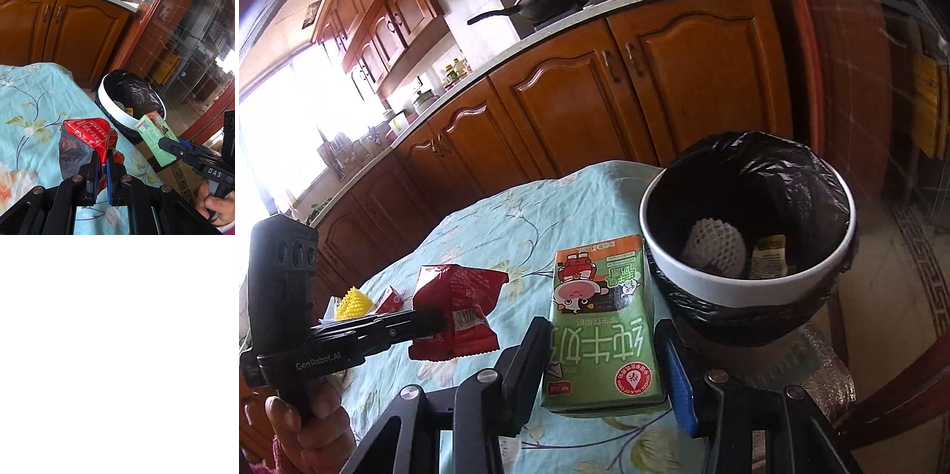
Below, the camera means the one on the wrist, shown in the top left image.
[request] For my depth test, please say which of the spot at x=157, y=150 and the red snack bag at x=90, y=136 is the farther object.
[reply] the spot at x=157, y=150
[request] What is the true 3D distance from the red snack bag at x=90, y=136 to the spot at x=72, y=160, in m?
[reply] approximately 0.033 m
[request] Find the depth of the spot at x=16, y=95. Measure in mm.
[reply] approximately 206 mm
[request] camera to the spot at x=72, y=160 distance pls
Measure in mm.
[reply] approximately 117 mm
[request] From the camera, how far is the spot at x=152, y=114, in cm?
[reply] approximately 19.8 cm
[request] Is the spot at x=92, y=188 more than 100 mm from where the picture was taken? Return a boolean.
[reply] false
